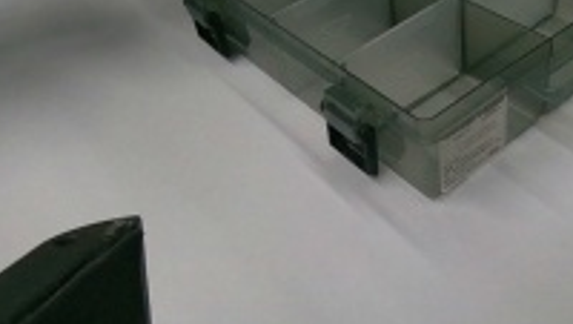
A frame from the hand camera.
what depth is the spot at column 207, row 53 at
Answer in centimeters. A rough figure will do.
Roughly 34 cm.
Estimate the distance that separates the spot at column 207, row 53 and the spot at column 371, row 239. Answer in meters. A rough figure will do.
Roughly 0.16 m.
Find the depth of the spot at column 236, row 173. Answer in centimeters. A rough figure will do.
Roughly 27 cm.
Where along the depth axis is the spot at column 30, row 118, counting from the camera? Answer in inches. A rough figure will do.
Roughly 13 in.
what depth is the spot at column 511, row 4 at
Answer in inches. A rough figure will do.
Roughly 11 in.
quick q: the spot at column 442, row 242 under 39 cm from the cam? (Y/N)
Y.
